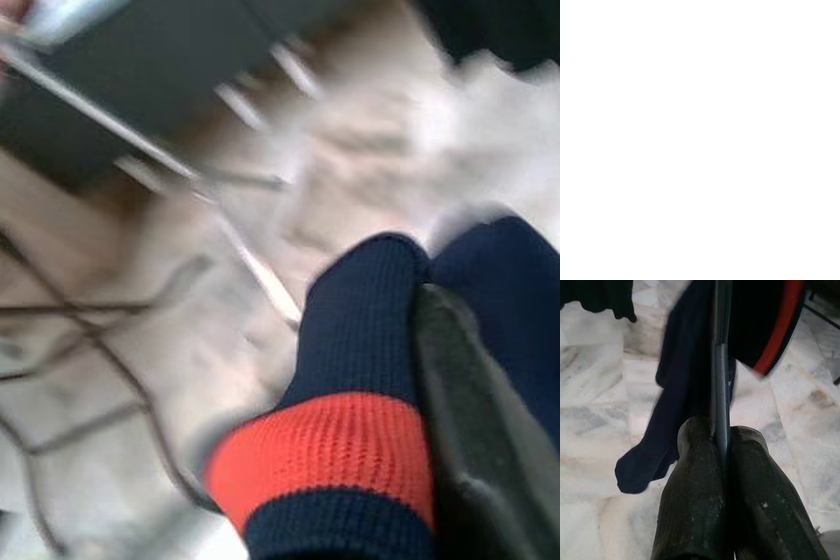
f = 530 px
The navy garment @ (x=356, y=398): more than 0.1 m from the lens or not?
no
The surface at (x=511, y=27): more than 1.1 m from the lens or not?
no
The surface at (x=377, y=179): more than 2 m from the lens or not?
no
